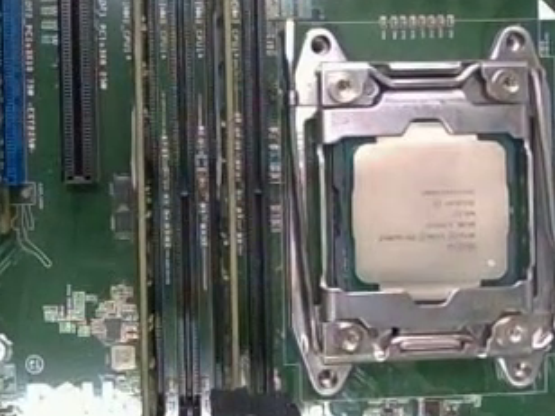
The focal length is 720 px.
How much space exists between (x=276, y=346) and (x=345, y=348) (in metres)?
0.019

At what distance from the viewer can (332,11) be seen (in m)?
0.201

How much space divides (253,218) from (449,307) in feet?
0.195

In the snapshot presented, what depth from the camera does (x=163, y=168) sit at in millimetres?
197

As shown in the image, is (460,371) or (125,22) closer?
(125,22)

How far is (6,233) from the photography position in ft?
0.639

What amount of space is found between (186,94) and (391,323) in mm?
85

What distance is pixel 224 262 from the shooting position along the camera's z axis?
7.90 inches

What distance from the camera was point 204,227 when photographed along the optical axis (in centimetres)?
19.9

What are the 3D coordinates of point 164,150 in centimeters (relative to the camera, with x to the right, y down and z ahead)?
(-3.1, -1.6, 19.7)

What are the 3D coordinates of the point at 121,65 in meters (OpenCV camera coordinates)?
(-0.044, -0.040, 0.195)

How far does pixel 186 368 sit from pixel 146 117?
70mm

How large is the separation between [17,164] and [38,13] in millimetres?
43

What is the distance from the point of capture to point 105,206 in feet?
0.647

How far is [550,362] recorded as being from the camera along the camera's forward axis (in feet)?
0.715

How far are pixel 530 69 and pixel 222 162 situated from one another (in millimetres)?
91

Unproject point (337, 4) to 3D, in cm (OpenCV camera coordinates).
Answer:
(1.7, -5.8, 20.1)

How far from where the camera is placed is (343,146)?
200mm

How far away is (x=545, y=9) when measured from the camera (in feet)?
0.684
